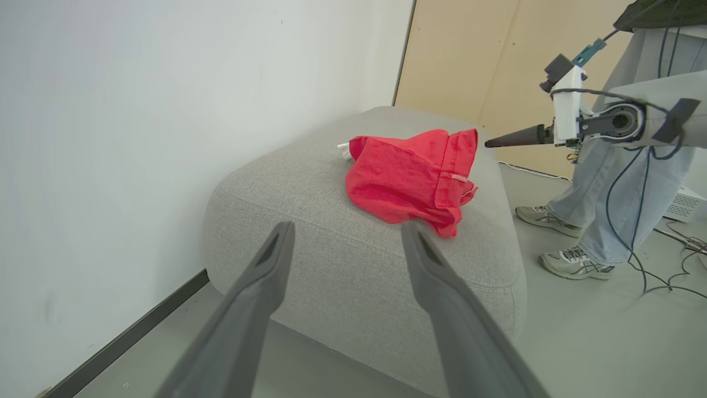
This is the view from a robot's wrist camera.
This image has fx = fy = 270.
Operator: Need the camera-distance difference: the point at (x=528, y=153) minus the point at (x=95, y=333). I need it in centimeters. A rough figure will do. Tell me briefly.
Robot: Measured from the camera, the point at (x=528, y=153) sits behind the point at (x=95, y=333) by 113 cm.
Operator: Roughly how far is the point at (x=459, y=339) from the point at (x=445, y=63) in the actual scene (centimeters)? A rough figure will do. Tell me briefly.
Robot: The point at (x=459, y=339) and the point at (x=445, y=63) are 164 cm apart.
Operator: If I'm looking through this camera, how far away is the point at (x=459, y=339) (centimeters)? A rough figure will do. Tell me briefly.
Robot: In camera coordinates, the point at (x=459, y=339) has a depth of 6 cm.
